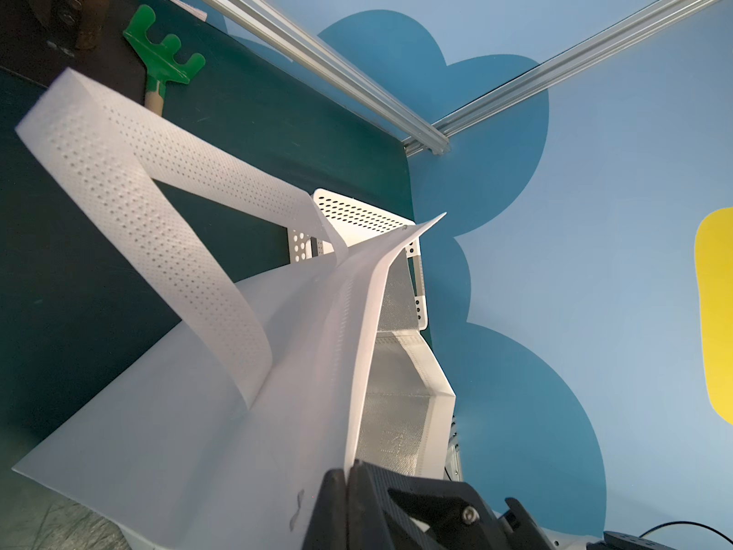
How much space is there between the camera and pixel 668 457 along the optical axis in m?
0.603

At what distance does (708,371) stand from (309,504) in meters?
0.798

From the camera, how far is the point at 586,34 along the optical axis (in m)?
0.643

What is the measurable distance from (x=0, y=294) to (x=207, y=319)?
254 mm

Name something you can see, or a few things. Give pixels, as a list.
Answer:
- delivery bag (184, 428)

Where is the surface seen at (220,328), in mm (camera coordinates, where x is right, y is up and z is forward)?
(-63, -22, 128)

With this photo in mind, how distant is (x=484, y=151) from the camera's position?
79.4 centimetres

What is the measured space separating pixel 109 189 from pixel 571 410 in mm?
864

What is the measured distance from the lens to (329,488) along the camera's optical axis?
0.259 feet

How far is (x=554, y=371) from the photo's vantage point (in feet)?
2.343

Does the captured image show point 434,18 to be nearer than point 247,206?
No

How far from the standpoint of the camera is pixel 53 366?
0.251 metres

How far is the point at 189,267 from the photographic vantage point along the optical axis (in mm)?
115

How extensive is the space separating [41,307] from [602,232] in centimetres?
87.4

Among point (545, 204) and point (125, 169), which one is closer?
point (125, 169)

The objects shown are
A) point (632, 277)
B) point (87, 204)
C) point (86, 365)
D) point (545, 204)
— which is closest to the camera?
point (87, 204)

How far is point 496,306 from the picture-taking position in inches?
30.91

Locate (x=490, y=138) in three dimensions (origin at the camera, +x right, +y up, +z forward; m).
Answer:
(0.301, 0.308, 0.786)
